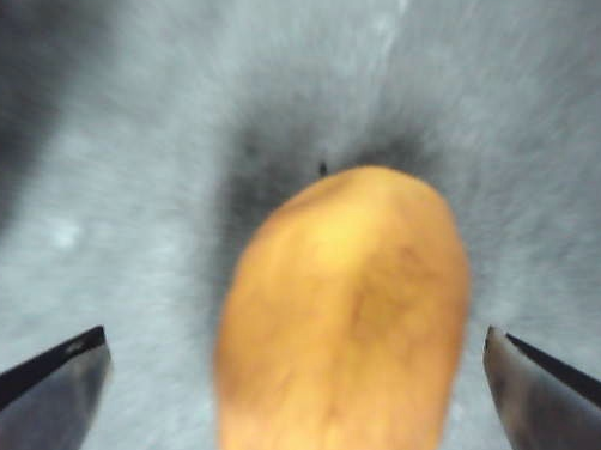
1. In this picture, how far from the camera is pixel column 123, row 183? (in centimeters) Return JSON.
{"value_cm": 18.1}
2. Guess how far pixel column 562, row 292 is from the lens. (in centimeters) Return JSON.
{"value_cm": 16.5}
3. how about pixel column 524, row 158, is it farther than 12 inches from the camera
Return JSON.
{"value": false}
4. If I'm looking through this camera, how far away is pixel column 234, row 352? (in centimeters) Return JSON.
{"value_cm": 11.8}
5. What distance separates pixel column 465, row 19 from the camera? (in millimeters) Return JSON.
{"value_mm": 169}
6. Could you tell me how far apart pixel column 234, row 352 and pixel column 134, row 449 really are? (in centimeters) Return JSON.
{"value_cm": 8.9}
